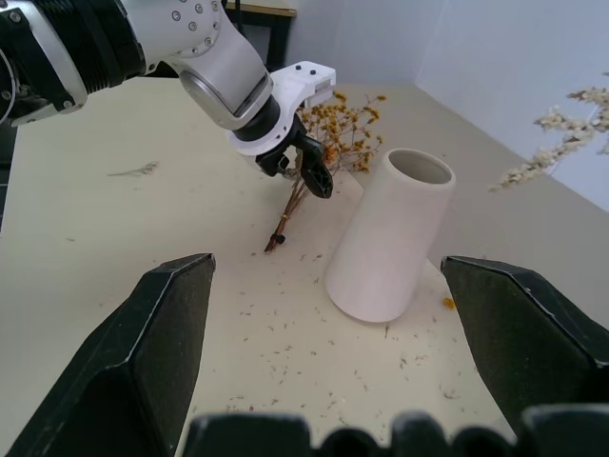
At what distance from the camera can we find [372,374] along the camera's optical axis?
29.4 cm

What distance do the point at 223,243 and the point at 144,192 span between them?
11.4 centimetres

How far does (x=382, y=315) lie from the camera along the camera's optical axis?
0.323m

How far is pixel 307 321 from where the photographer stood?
32.1 centimetres

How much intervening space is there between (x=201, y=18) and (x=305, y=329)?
0.801 feet

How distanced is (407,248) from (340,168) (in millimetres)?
262

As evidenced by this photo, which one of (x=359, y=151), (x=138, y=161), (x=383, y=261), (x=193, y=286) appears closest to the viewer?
(x=193, y=286)

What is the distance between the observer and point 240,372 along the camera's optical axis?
0.272 m

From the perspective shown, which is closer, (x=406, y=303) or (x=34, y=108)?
(x=34, y=108)

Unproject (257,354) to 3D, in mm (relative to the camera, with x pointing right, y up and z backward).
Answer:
(-33, -97, -286)

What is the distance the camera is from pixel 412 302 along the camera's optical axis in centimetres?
36.4

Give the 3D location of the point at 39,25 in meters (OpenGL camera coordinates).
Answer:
(-0.133, 0.102, -0.190)

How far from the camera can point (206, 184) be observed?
0.442 metres

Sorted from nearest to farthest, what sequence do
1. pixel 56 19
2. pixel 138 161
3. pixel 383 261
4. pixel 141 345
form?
pixel 141 345 < pixel 56 19 < pixel 383 261 < pixel 138 161

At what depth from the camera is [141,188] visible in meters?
0.412

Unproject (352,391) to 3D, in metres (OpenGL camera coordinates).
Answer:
(0.039, -0.123, -0.279)

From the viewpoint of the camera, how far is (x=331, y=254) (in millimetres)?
393

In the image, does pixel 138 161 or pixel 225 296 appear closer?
pixel 225 296

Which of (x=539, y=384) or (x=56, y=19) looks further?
(x=56, y=19)

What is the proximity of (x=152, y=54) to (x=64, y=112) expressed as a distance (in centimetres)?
6.5

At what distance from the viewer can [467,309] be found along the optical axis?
9.2cm

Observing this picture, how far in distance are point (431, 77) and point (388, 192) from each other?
72.0 centimetres

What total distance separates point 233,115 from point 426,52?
74.2cm
